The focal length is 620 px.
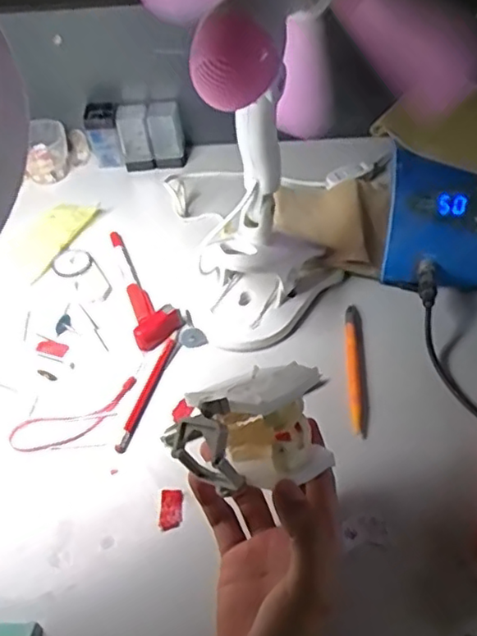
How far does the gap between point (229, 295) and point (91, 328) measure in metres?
0.125

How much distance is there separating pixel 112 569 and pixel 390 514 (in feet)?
0.638

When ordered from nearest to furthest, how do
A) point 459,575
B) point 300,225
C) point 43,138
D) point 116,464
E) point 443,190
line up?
point 459,575, point 116,464, point 443,190, point 300,225, point 43,138

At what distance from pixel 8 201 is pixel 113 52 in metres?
0.346

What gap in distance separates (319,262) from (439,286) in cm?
10.6

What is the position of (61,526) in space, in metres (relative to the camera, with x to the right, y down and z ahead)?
(-0.126, 0.147, 0.422)

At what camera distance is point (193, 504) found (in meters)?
0.423

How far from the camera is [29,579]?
399 millimetres

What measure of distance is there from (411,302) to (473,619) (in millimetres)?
281

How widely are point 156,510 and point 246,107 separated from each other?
276 mm

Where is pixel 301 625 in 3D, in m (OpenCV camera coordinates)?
(0.032, 0.156, 0.295)

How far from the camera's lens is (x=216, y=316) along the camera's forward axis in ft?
1.749

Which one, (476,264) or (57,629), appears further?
(476,264)

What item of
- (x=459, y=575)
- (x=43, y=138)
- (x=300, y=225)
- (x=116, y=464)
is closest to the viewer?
(x=459, y=575)

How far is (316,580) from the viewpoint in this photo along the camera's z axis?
0.974 ft

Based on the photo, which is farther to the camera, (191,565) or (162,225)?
(162,225)

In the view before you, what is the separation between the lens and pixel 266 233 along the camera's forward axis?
1.663ft

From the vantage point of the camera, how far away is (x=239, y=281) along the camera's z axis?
548mm

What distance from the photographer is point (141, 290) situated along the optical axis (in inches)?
22.15

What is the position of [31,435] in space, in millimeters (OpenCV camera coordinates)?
(-161, 92, 476)

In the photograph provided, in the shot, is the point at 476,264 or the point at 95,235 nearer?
the point at 476,264

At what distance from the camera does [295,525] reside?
303 mm

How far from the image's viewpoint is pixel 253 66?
0.388m
